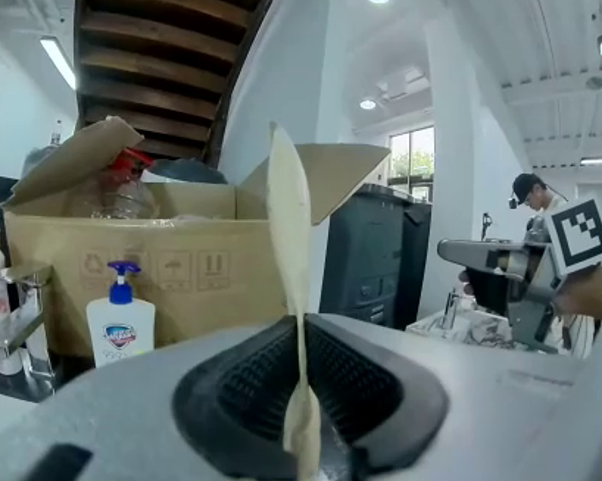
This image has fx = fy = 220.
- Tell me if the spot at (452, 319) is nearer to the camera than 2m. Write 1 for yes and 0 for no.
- 1
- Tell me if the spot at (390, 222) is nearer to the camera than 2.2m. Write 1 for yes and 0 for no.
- 1
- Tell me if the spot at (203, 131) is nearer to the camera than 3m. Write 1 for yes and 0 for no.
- 1
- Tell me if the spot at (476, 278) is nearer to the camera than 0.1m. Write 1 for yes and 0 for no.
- 0
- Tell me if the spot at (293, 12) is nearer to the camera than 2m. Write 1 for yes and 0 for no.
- 1
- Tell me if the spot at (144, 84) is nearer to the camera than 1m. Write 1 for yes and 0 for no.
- 0
